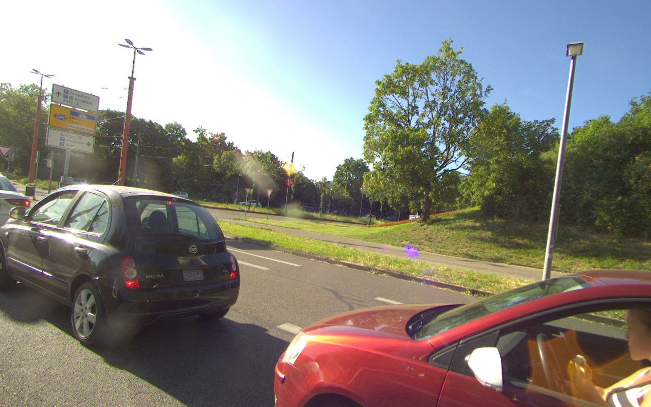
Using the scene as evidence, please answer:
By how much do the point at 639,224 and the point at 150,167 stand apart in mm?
67963

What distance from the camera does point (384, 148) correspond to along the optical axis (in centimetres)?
2319

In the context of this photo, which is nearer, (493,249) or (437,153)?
(493,249)

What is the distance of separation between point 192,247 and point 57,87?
2177cm

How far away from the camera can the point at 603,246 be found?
15.7 metres

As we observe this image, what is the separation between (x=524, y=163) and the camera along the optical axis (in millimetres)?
19564

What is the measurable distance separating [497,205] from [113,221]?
69.3 ft

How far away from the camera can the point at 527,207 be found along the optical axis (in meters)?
19.2

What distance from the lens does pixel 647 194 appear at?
1617cm

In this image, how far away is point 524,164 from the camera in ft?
64.1

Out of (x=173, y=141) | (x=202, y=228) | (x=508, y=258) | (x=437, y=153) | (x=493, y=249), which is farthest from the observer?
(x=173, y=141)

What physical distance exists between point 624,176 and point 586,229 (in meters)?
3.51

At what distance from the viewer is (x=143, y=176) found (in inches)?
2639

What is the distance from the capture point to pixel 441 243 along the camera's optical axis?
19305 millimetres

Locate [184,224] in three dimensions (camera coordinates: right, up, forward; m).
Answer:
(-1.56, -0.23, 4.02)

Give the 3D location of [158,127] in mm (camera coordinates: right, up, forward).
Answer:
(-33387, 14588, 73415)

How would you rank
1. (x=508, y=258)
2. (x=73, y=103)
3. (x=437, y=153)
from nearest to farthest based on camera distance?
1. (x=508, y=258)
2. (x=437, y=153)
3. (x=73, y=103)

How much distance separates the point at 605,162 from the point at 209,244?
22.7 metres

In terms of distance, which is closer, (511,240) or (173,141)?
(511,240)

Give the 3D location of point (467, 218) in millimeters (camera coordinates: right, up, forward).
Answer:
(9107, -947, 22680)

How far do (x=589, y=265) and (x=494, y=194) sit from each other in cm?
841

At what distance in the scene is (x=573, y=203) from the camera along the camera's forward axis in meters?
17.9

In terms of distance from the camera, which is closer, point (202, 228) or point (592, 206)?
point (202, 228)
